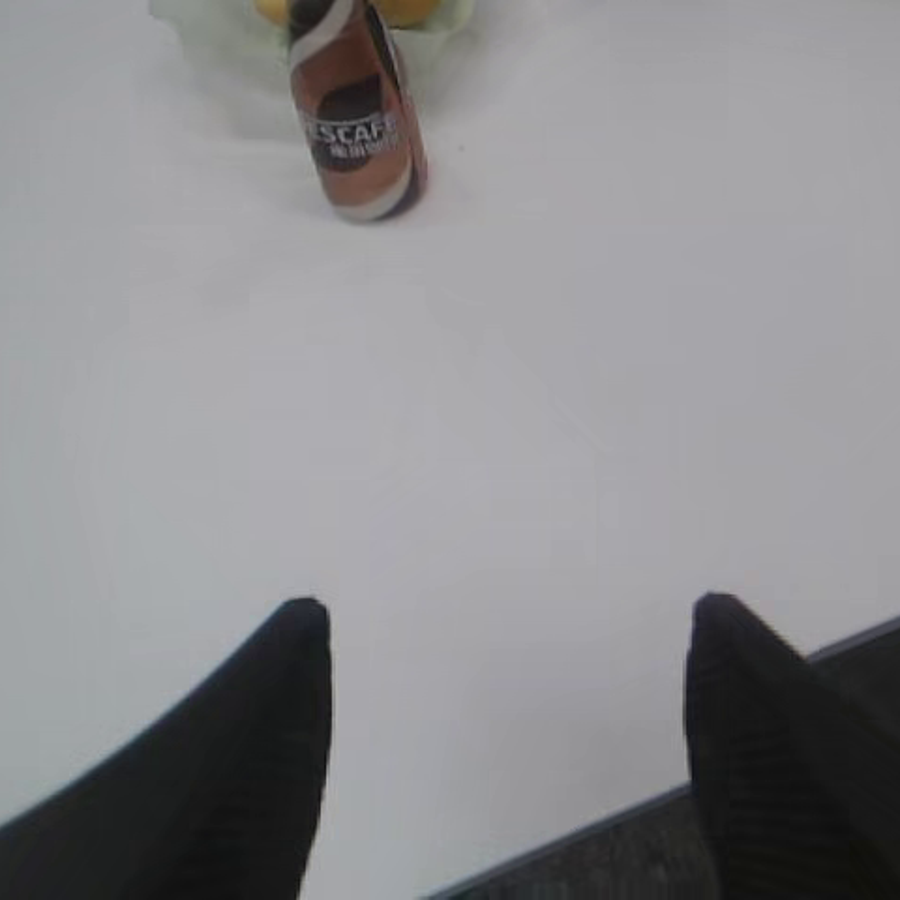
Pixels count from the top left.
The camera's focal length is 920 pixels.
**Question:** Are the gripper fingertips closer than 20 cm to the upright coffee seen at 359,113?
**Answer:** No.

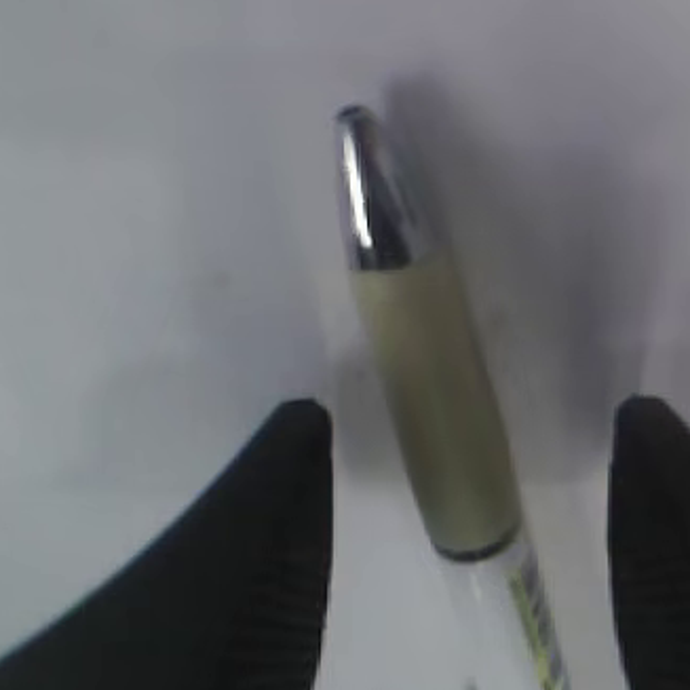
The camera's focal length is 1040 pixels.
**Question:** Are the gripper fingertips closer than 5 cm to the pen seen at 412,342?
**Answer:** Yes.

